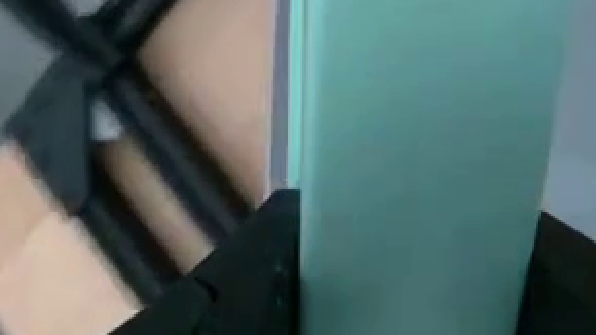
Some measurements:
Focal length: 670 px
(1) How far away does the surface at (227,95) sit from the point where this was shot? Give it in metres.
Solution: 0.302 metres.
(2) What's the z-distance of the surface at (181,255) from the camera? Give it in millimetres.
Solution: 323 millimetres.
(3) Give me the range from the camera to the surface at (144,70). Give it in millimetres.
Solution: 314 millimetres.
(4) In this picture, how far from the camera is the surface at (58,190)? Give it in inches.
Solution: 12.9 inches.
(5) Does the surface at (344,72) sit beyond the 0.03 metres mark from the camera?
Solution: Yes.
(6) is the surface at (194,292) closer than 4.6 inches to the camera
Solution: Yes.
